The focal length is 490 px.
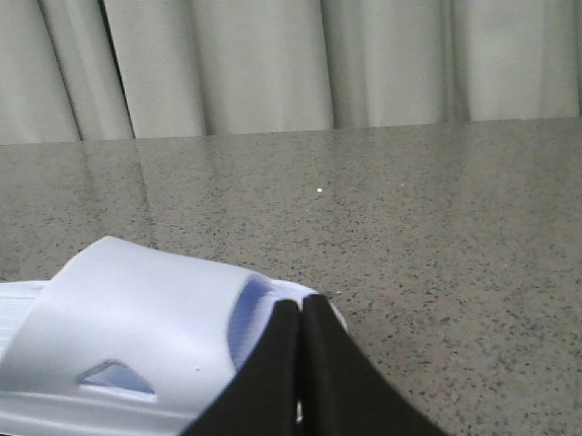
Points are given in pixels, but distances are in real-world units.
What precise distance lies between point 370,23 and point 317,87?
9.4 cm

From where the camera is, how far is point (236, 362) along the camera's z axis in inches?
8.15

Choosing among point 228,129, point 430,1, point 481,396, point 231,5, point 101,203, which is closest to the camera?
point 481,396

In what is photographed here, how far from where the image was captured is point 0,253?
379mm

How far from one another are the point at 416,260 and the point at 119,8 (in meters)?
0.477

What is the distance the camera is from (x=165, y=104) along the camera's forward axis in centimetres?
63.0

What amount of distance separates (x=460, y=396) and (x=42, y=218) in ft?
1.208

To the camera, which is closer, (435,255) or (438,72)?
(435,255)

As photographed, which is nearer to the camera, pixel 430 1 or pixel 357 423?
pixel 357 423

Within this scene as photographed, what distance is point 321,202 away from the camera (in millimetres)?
413

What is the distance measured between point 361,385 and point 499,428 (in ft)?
0.489

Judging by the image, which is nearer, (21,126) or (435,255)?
(435,255)

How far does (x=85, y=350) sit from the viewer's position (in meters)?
0.194

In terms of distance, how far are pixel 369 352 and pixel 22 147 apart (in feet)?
1.942

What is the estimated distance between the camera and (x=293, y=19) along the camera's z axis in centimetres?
56.6

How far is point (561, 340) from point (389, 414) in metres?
0.205

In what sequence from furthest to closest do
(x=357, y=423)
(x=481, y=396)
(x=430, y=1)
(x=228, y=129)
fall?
(x=228, y=129) > (x=430, y=1) > (x=481, y=396) > (x=357, y=423)

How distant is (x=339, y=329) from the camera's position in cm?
9.6

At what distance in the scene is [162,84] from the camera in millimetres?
619

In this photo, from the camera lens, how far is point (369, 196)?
415mm

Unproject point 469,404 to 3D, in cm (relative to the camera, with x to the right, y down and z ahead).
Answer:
(7.4, 7.7, 20.9)

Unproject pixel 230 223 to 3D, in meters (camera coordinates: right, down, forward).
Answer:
(-0.047, 0.004, 0.392)

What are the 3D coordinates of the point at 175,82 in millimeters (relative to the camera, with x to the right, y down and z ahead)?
(-143, -168, 616)
